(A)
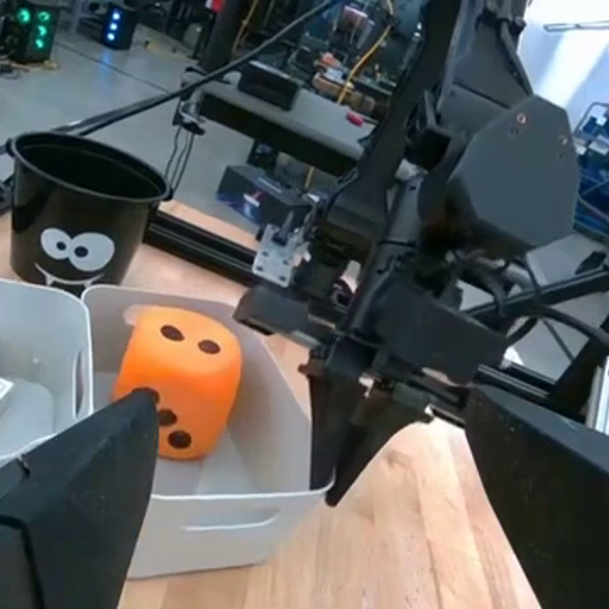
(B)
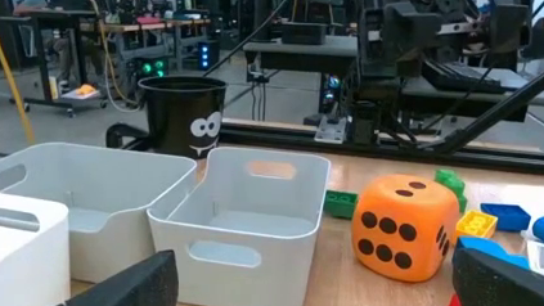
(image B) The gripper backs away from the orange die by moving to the left.
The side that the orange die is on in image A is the left.
